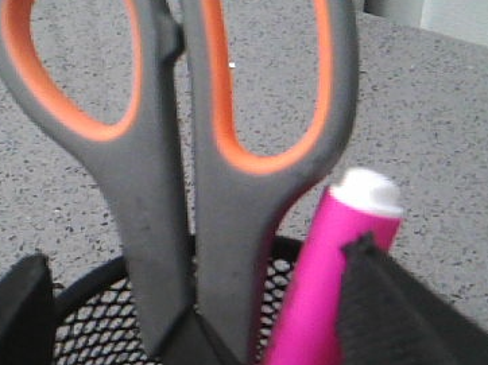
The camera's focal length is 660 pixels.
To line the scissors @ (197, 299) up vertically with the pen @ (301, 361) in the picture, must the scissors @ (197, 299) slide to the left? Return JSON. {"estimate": "no"}
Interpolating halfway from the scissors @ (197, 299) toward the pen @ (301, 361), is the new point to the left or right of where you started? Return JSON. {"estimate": "right"}
